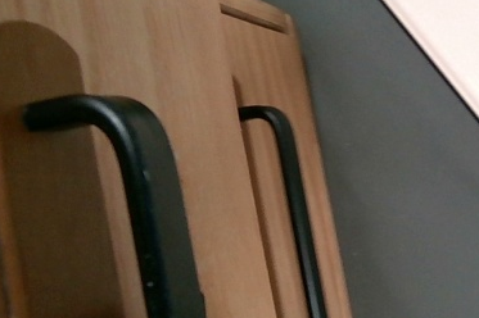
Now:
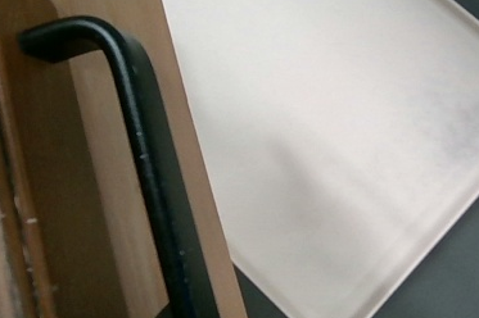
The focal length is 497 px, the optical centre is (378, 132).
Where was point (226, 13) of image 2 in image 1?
out of view
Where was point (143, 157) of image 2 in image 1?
moved
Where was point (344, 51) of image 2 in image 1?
out of view
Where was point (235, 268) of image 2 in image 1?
out of view
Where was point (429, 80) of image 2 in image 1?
out of view
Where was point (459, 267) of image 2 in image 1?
out of view
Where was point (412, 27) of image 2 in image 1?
out of view
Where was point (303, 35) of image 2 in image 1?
out of view
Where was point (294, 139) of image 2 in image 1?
out of view
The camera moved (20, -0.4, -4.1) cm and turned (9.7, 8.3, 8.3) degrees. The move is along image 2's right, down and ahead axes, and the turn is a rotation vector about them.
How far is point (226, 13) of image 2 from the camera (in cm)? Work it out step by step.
Same point in image 1: out of view, so can't triangulate
Depth by eye ≈ 42.8 cm
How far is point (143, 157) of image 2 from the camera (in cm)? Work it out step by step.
Same point in image 1: it moved, so can't triangulate
Depth by eye ≈ 13.0 cm
